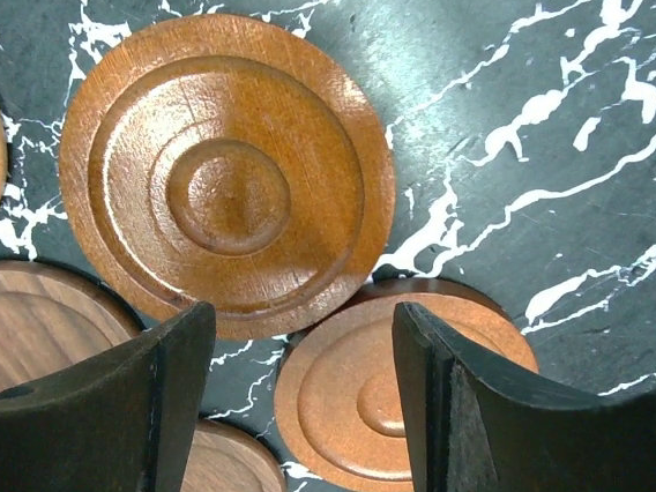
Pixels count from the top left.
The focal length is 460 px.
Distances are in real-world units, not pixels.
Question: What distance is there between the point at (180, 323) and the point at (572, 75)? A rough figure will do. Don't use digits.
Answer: One hundred forty-two millimetres

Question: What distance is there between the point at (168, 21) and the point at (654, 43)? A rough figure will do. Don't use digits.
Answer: One hundred forty-nine millimetres

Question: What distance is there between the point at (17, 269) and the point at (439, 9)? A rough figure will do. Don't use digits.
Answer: One hundred sixty-eight millimetres

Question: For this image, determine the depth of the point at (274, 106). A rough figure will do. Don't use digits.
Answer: One hundred forty-one millimetres

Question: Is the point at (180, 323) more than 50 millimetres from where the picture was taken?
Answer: Yes

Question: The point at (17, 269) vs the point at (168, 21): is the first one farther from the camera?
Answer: Yes

